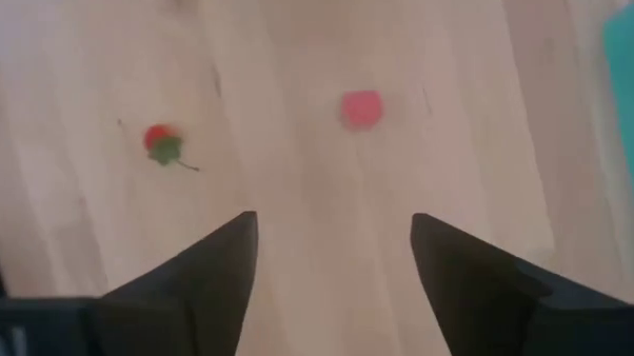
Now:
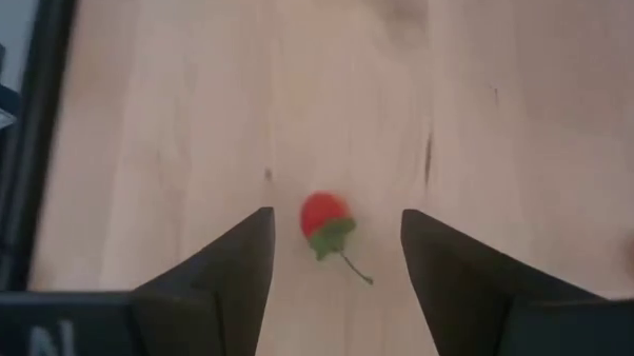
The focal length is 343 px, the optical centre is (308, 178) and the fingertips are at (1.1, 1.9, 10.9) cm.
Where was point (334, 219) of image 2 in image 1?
[164, 138]
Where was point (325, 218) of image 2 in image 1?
[155, 140]
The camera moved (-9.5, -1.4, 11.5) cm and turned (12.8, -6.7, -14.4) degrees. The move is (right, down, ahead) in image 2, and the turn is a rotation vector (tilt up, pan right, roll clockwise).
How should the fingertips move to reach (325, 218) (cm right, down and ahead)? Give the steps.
Same point in image 1: (155, 140)
Lens distortion: small
Corrected for the turn = (155, 140) rotated by (-12.8, 6.7, 14.4) degrees = (206, 186)
Shift in x = 206 - 325 = -119 px
Pixels from centre = 206 - 308 = -102 px
Depth = (focal length · move right - pixels from centre · move ahead) / shift = (343 · (-9.5) - (-102) · 11.5) / (-119) = (-3258.5 - (-1173)) / (-119) = -2085.5 / (-119) = 17.5 cm
Right of the camera = (x - centre x) · depth / focal length = (325 - 308) · 17.5 / 343 = 0.9 cm
Down from the camera = (y - centre y) · depth / focal length = (218 - 178) · 17.5 / 343 = 2.0 cm
From the fingertips = (right, down, depth) - fingertips = (0.9, 2.0, 17.5) - (1.1, 1.9, 10.9) = (-0.2, 0.1, 6.6) cm
Would closing now pinch that exact spot? no
